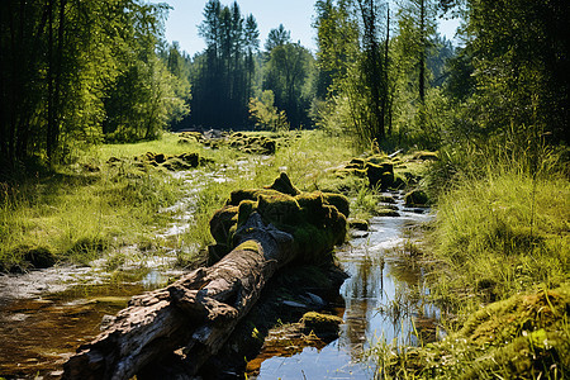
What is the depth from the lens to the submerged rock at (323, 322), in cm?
354.5
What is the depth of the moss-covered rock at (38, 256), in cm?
535.2
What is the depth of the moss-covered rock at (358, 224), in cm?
722.7
